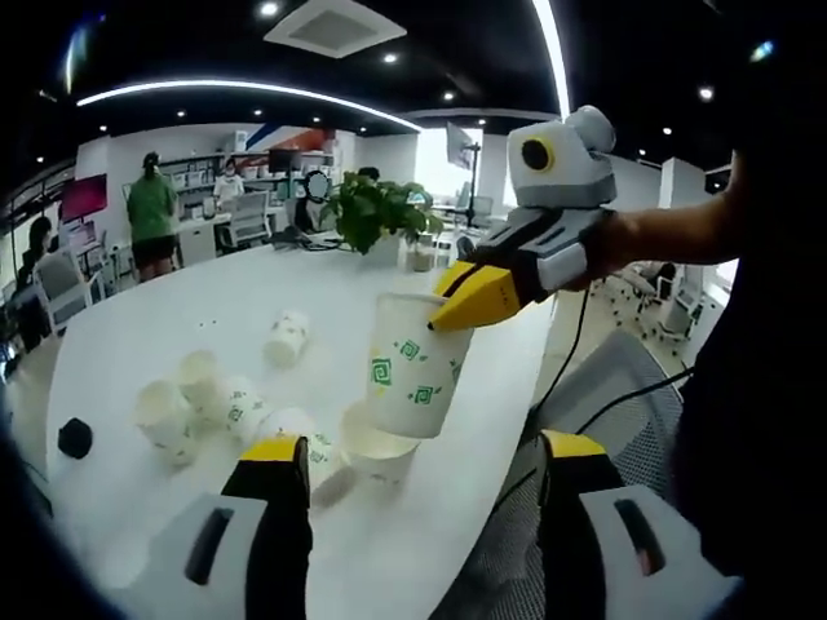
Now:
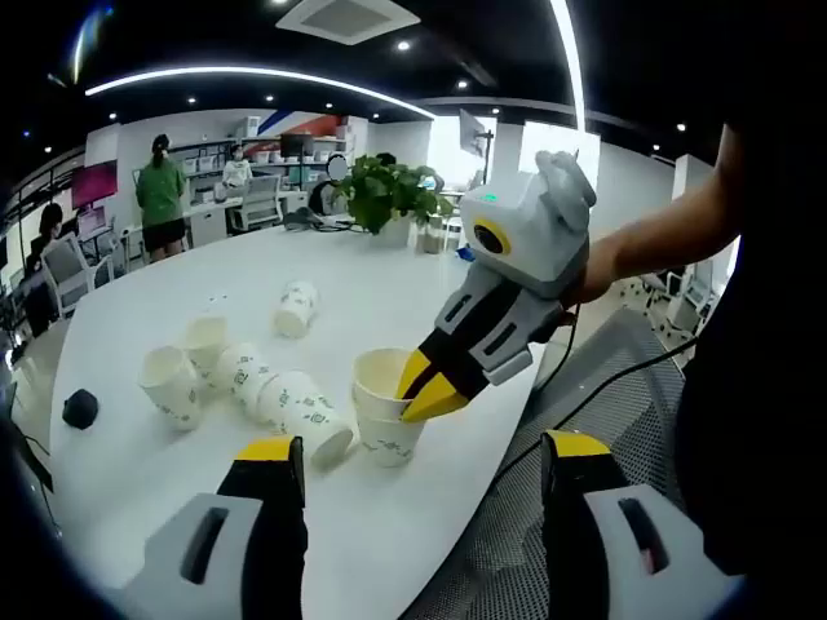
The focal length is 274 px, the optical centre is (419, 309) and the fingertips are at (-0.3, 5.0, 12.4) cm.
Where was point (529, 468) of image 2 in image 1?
[529, 492]
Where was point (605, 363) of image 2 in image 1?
[600, 388]
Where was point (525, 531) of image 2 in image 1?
[528, 550]
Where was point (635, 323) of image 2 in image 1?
[630, 345]
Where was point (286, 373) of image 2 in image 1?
[281, 411]
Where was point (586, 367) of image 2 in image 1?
[581, 392]
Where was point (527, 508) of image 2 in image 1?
[528, 527]
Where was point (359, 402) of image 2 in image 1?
[354, 437]
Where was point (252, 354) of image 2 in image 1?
[245, 388]
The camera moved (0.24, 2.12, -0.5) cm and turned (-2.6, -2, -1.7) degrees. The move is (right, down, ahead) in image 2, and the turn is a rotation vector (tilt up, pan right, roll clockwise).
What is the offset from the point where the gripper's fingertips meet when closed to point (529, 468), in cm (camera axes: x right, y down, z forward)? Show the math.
Match in image 1: (529, 492)
Lens distortion: too large to triangulate
Depth: about 23.3 cm
Right of the camera: about 11.4 cm
Down from the camera: about 16.4 cm
From the fingertips = (right, down, depth) - fingertips = (11.4, 16.4, 23.3) - (-0.3, 5.0, 12.4) = (11.7, 11.4, 10.9) cm
Between the fingers? no
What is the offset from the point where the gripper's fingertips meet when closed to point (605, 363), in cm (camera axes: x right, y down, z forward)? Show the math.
Match in image 1: (600, 388)
Lens distortion: too large to triangulate
Depth: about 25.4 cm
Right of the camera: about 21.1 cm
Down from the camera: about 6.1 cm
From the fingertips = (right, down, depth) - fingertips = (21.1, 6.1, 25.4) - (-0.3, 5.0, 12.4) = (21.4, 1.1, 13.0) cm
Between the fingers? no
